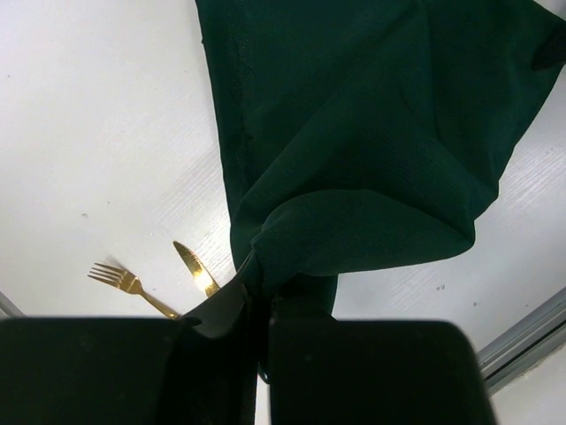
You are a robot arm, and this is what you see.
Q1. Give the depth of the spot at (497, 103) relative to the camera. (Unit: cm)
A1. 30.3

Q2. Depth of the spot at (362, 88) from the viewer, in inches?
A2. 11.8

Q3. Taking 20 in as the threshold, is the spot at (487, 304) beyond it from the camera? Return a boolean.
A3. false

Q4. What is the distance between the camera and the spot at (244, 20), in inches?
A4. 12.9

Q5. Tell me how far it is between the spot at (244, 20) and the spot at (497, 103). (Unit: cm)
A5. 24.3

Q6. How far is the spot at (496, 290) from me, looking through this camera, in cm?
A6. 36.5

